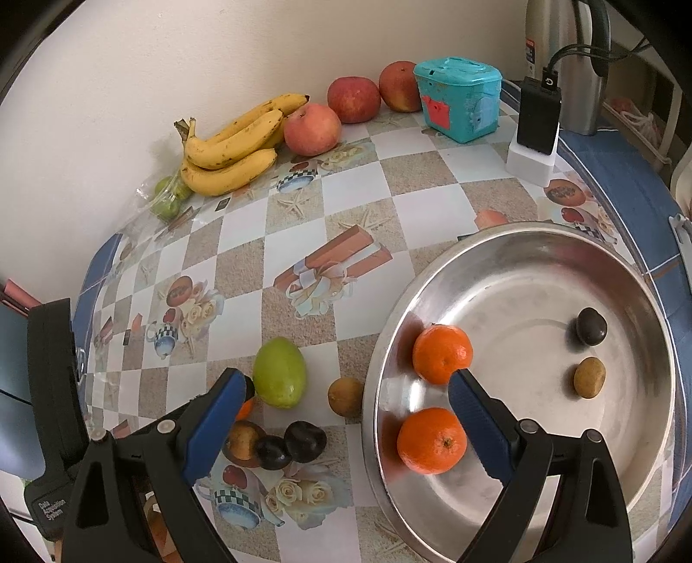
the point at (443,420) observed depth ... 12.4 centimetres
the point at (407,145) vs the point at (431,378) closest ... the point at (431,378)
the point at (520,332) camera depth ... 15.4 centimetres
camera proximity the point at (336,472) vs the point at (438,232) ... the point at (336,472)
